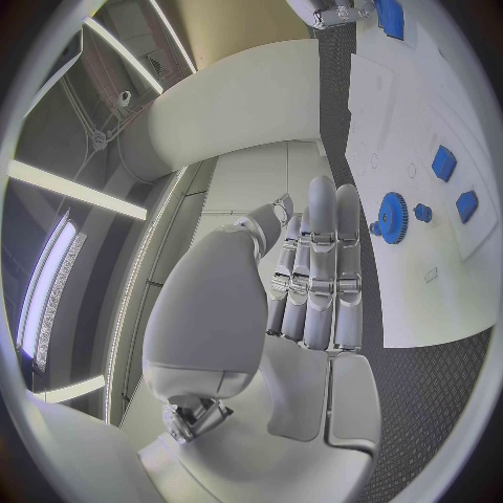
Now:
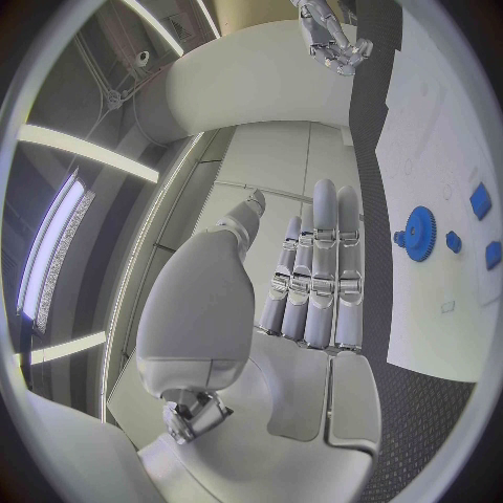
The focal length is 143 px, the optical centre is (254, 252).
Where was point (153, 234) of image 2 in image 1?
[145, 271]
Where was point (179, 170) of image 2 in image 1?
[166, 205]
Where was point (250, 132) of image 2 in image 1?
[232, 160]
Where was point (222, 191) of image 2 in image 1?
[210, 220]
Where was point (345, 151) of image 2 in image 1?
[321, 161]
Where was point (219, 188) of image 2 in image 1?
[206, 217]
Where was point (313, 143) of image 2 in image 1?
[292, 160]
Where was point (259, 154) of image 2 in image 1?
[241, 180]
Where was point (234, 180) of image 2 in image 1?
[220, 209]
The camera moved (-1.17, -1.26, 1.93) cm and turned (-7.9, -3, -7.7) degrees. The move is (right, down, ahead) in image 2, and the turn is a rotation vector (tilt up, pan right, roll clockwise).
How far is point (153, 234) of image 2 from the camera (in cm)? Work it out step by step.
In image 1: (145, 271)
Lens distortion: too large to triangulate
Depth by eye ≈ 132.1 cm
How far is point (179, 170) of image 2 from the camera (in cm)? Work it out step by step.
In image 1: (166, 205)
Lens distortion: too large to triangulate
Depth by eye ≈ 142.2 cm
